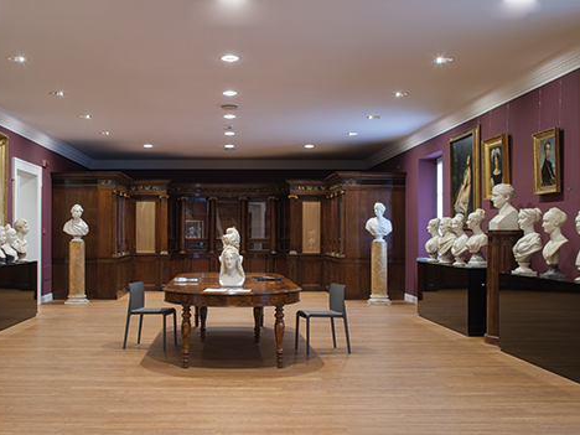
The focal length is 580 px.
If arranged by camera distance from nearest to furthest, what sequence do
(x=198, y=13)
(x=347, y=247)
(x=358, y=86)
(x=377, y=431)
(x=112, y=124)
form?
1. (x=377, y=431)
2. (x=198, y=13)
3. (x=358, y=86)
4. (x=112, y=124)
5. (x=347, y=247)

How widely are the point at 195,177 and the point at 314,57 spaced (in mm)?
8823

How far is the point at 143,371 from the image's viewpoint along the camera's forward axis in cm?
515

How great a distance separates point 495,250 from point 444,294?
1396mm

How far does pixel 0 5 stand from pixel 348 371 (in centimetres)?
425

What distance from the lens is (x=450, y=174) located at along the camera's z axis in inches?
355

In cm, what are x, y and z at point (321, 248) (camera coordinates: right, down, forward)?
(68, 68, 1286)

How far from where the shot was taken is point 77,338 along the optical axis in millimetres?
6673

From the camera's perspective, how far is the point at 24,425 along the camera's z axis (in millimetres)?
3607

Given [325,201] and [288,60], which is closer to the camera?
[288,60]

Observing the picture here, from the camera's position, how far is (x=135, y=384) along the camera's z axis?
4671 mm

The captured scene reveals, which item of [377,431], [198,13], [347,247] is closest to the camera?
[377,431]

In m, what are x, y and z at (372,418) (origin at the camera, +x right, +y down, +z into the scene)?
(0.55, 1.36, 3.97)

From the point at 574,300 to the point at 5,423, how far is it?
4.57 m

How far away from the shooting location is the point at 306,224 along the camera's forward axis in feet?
42.4

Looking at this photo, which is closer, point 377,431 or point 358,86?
point 377,431

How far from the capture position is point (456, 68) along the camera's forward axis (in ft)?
21.2

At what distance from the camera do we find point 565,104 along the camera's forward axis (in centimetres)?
614

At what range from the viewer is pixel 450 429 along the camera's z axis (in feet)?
12.4

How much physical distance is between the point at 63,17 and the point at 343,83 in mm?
3441

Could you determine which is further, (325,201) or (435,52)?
(325,201)

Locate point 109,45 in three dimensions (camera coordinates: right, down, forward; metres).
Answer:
(-1.71, -1.63, 5.33)

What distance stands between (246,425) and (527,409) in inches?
79.9
